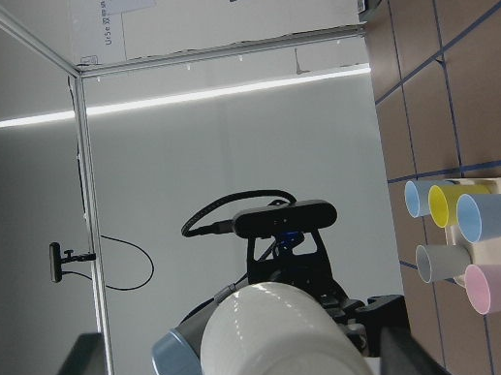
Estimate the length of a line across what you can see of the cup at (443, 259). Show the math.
Real size ≈ 6.6 cm
Edge pixels: (443, 245), (443, 279)
Apparent size = 279 − 245 = 34 px
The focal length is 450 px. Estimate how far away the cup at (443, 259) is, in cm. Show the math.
Depth = focal length × real size / apparent size = 450 × 6.6 / 34 = 87.4 cm
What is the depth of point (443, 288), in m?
1.036
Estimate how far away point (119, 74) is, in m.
1.445
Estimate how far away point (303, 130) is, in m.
2.303
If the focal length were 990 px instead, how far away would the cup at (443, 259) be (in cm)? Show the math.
Depth = focal length × real size / apparent size = 990 × 6.6 / 34 = 192.2 cm
